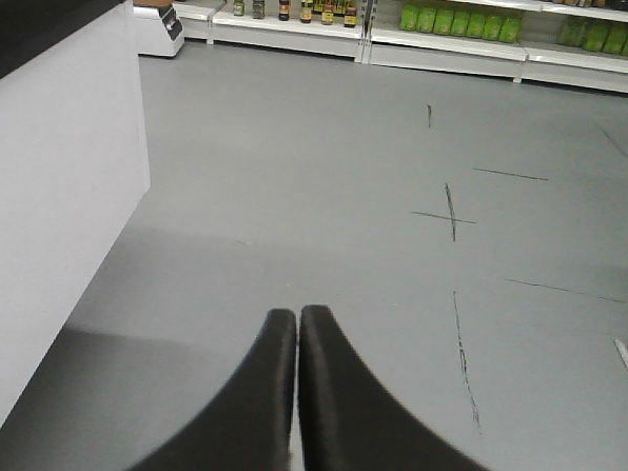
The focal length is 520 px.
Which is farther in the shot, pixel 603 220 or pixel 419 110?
pixel 419 110

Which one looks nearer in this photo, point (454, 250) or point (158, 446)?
point (158, 446)

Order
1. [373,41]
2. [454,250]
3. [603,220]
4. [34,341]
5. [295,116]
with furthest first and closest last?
[373,41], [295,116], [603,220], [454,250], [34,341]

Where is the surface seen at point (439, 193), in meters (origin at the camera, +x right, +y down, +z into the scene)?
(0.475, -0.160, 1.987)

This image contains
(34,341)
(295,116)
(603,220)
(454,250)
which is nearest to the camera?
(34,341)

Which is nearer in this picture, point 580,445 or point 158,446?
point 158,446

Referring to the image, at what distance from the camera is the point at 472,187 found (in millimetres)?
2058

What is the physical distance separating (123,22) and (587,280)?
1485mm

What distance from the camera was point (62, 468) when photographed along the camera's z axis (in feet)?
3.30

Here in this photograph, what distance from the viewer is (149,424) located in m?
1.10

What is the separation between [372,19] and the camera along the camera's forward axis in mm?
3306

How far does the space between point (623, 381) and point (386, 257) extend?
68.2 cm

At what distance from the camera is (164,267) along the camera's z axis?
1488mm

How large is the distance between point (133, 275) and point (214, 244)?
0.854 ft

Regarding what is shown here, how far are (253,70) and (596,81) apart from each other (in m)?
2.01

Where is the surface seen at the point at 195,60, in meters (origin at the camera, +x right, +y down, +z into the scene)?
(-0.670, -0.988, 2.894)

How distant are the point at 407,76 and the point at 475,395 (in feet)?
7.24

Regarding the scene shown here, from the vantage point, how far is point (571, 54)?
3169mm

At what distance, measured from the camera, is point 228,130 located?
7.358 feet

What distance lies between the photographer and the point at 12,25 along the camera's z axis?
0.59m

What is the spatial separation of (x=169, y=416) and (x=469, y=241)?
109.8 centimetres

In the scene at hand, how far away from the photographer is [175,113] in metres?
2.32

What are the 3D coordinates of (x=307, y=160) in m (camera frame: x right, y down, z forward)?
(-0.029, -0.302, 2.090)
